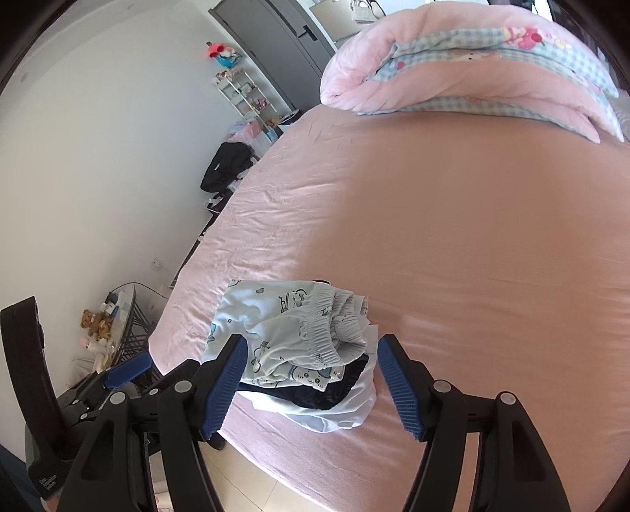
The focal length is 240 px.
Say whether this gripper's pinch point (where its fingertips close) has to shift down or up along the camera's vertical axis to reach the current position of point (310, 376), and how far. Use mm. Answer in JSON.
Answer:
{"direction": "down", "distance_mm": 54}

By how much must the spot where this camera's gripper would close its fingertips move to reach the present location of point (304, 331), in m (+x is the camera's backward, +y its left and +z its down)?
(-0.066, 0.009, 0.011)

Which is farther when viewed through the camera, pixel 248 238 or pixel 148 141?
pixel 148 141

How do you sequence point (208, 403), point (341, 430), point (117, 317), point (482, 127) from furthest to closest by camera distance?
point (117, 317) → point (482, 127) → point (341, 430) → point (208, 403)

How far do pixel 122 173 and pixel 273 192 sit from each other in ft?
5.205

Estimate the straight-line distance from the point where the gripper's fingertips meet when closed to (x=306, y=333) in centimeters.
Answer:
6.5

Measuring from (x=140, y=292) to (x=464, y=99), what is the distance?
2.136 meters

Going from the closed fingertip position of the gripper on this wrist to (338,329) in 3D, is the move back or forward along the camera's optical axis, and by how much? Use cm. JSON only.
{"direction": "forward", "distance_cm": 7.2}

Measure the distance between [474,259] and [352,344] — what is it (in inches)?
9.30

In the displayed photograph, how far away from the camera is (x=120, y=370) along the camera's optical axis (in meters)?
0.155

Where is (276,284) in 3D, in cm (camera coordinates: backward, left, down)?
(-27.0, 4.3, 1.3)

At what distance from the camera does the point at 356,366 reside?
0.244 meters

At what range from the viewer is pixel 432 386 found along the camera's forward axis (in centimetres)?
7.4

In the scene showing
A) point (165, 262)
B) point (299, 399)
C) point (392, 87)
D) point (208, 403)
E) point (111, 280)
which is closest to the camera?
point (208, 403)

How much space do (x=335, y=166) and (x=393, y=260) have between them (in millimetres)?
379

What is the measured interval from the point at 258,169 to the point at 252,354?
0.873 m

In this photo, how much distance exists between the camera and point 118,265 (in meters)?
1.404

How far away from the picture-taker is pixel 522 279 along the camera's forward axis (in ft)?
0.792

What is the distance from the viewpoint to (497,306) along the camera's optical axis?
0.814ft

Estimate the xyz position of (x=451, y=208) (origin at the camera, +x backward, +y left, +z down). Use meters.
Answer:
(-0.366, -0.238, -0.113)

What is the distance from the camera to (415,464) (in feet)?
0.645

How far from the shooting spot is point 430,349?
27.3cm

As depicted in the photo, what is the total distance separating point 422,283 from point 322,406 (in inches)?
8.60

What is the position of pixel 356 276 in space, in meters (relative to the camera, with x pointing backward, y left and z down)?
(-0.397, -0.068, 0.004)

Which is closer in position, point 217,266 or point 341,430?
point 341,430

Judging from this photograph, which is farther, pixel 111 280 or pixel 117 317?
pixel 111 280

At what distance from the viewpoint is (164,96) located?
4.602 feet
